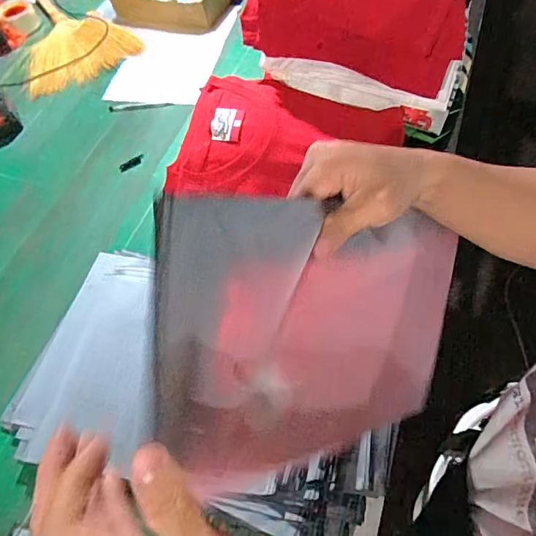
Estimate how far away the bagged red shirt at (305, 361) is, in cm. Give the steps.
Edge pixels: (153, 338), (440, 338)
Real size ≈ 23.3 cm
Size in the image = 440 - 153 = 287 px
Focal length ≈ 450 px
Depth = focal length × real size / size in the image = 450 × 23.3 / 287 = 36.5 cm
